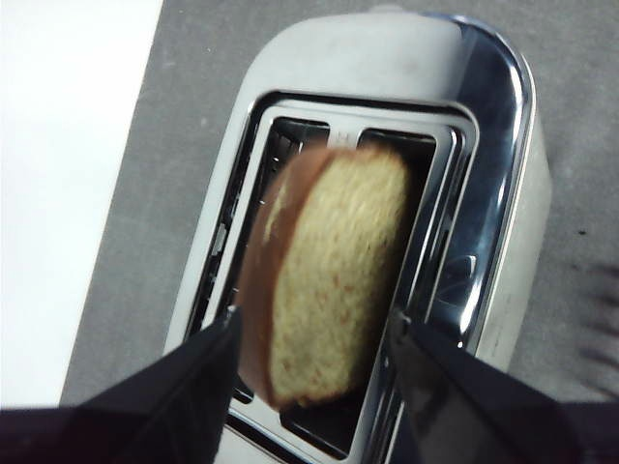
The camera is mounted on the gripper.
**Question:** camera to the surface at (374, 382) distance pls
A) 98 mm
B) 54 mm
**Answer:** A) 98 mm

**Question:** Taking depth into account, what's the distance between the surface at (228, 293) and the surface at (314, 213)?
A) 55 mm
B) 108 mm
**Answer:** B) 108 mm

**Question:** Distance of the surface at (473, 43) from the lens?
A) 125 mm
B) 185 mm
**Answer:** B) 185 mm

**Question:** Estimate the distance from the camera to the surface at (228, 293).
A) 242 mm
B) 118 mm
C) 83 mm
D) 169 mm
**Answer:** A) 242 mm

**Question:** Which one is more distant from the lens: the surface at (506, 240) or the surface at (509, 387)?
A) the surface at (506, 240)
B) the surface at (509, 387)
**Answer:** A) the surface at (506, 240)

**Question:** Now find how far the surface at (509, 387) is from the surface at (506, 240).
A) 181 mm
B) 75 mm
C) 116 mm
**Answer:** C) 116 mm

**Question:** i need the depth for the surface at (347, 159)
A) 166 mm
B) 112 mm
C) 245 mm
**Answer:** A) 166 mm

